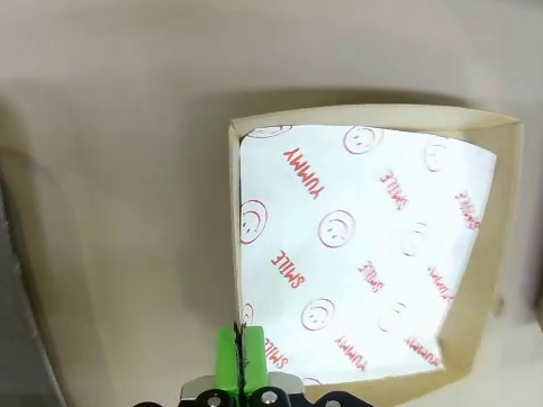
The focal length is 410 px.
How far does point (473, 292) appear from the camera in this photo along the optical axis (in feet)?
0.622

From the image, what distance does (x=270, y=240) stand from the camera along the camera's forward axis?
162 millimetres

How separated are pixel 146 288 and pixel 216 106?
92mm

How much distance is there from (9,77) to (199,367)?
17.4cm

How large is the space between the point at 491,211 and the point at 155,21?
176 millimetres

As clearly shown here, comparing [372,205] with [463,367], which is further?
[463,367]

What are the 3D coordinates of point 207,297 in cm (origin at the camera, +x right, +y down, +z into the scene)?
(-3.1, 4.5, 19.2)

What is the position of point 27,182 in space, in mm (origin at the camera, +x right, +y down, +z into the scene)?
(-112, -11, 164)

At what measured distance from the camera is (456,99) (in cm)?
17.9

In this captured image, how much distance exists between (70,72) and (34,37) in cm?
2.5

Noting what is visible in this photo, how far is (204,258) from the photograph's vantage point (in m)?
0.186

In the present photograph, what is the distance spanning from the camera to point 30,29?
145 mm

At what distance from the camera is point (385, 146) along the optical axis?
0.531ft

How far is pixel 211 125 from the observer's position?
169mm

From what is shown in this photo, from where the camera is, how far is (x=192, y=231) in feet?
0.595

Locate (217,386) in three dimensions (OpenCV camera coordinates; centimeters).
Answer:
(-1.5, 5.3, 11.0)

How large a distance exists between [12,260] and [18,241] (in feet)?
0.033

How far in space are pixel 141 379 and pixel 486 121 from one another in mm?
221

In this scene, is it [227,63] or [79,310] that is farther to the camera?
[79,310]

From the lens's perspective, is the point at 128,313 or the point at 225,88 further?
the point at 128,313

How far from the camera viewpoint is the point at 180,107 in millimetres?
165
